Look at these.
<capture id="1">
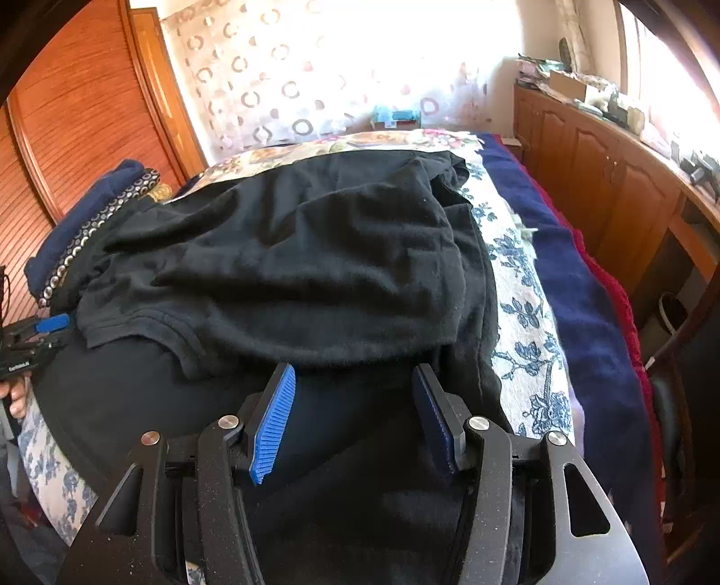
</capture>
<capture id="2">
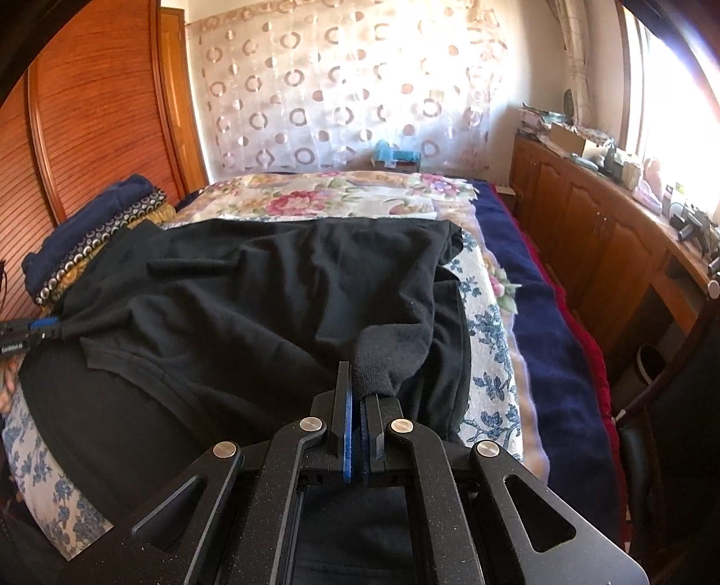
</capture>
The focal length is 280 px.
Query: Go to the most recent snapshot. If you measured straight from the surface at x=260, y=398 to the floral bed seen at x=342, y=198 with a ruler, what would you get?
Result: roughly 103.9 cm
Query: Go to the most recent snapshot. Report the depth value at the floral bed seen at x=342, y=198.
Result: roughly 108.3 cm
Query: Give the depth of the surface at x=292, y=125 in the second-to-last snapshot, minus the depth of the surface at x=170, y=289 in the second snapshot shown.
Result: 148.3 cm
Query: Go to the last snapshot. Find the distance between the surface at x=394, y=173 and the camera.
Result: roughly 122.8 cm
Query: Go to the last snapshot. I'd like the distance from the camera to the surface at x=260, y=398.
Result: roughly 15.5 cm
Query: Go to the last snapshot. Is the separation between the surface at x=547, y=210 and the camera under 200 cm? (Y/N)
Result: Y
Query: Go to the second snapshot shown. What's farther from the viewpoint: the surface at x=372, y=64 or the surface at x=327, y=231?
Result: the surface at x=372, y=64
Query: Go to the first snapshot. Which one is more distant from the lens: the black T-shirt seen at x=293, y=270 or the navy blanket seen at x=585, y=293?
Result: the navy blanket
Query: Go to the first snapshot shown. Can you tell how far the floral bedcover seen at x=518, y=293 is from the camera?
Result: roughly 14.6 cm
